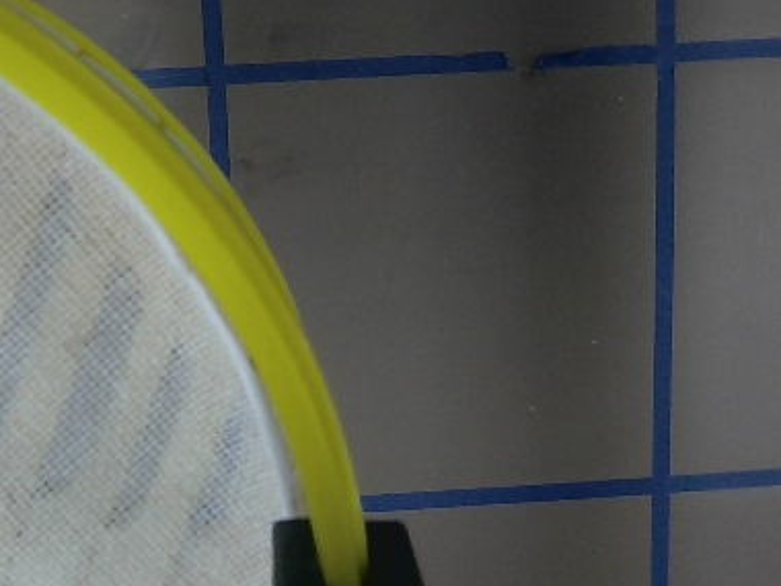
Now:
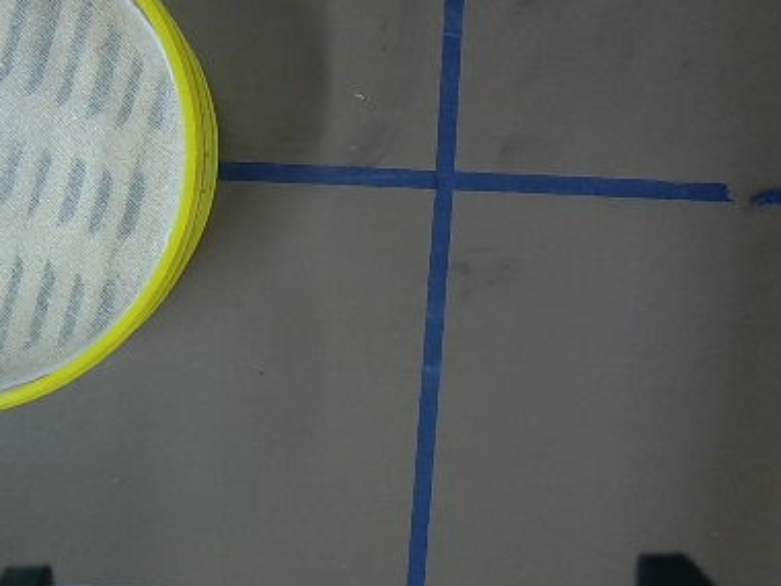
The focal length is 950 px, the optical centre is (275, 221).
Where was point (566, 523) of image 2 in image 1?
[380, 412]
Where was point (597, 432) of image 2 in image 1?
[400, 318]
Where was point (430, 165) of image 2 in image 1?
[199, 61]
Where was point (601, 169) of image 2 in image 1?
[374, 49]
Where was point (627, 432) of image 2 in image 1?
[432, 315]
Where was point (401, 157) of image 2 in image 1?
[168, 55]
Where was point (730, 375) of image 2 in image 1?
[529, 247]
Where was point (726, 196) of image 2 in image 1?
[506, 64]
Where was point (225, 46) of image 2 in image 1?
out of view
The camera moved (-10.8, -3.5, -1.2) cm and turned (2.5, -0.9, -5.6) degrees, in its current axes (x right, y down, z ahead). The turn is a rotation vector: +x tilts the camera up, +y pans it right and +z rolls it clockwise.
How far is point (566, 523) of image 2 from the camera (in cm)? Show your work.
In image 1: (380, 412)
Lens distortion: small
Without the rotation = (380, 412) rotated by (-2.5, 0.9, 5.6) degrees = (375, 466)
Parallax in x = 375 - 566 = -191 px
Pixels from centre = 375 - 275 = 100 px
Depth = (focal length * move right - pixels from centre * move ahead) / parallax = (950 * (-10.8) - 100 * (-1.2)) / (-191) = (-10260 - (-120)) / (-191) = -10140 / (-191) = 53.1 cm
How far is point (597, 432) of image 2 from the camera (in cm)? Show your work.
In image 1: (400, 318)
Lens distortion: small
Without the rotation = (400, 318) rotated by (-2.5, 0.9, 5.6) degrees = (404, 373)
Parallax in x = 404 - 597 = -193 px
Pixels from centre = 404 - 275 = 129 px
Depth = (focal length * move right - pixels from centre * move ahead) / parallax = (950 * (-10.8) - 129 * (-1.2)) / (-193) = (-10260 - (-154.8)) / (-193) = -10105.2 / (-193) = 52.4 cm
